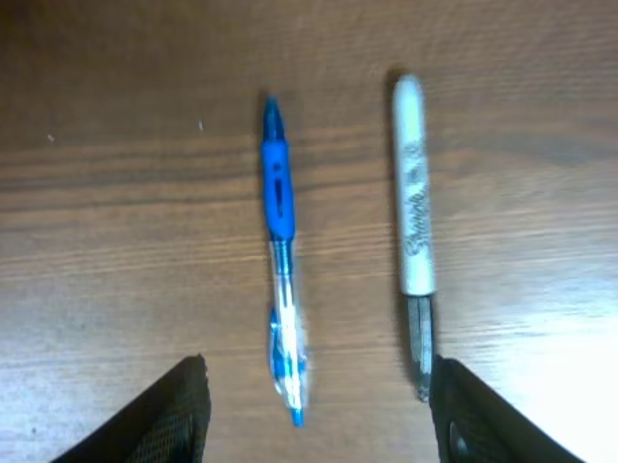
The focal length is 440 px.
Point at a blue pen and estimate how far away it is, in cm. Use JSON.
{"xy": [288, 361], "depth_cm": 19.7}
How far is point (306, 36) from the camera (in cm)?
17.7
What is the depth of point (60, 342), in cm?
21.2
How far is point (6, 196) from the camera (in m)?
0.201
